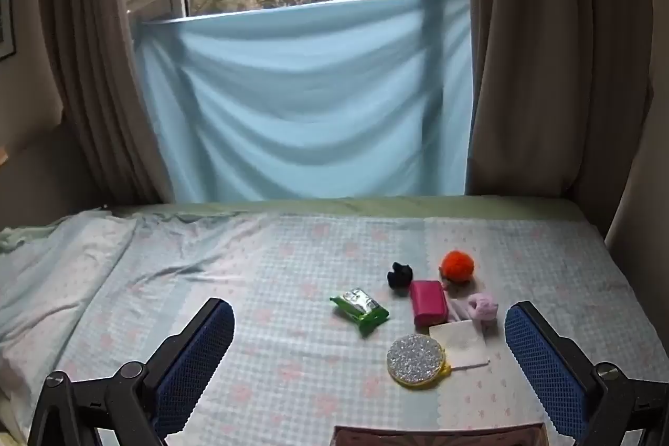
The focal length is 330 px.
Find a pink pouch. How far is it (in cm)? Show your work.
Pixel: (427, 295)
Endpoints: (411, 304), (445, 299)
Size in the image = sqrt((445 - 411)**2 + (304 - 299)**2) = 34 px
Real size ~ 7.1 cm
Depth = focal length * real size / size in the image = 330 * 7.1 / 34 = 68.9 cm
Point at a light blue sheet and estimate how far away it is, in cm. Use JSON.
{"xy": [334, 98], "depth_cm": 101.9}
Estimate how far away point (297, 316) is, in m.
0.669
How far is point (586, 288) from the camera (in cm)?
65.5
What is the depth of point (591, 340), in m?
0.537
